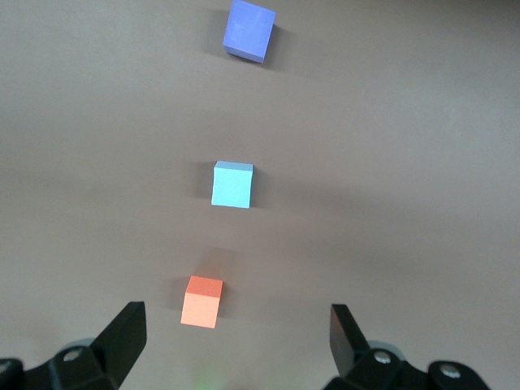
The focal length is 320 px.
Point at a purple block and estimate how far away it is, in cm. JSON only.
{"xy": [249, 30], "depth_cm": 42.4}
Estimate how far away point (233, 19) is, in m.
0.419
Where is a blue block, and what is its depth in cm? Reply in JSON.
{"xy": [233, 184], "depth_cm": 47.8}
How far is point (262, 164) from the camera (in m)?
0.538
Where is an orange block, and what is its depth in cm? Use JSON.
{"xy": [201, 301], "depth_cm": 53.9}
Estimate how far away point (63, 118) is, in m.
0.504
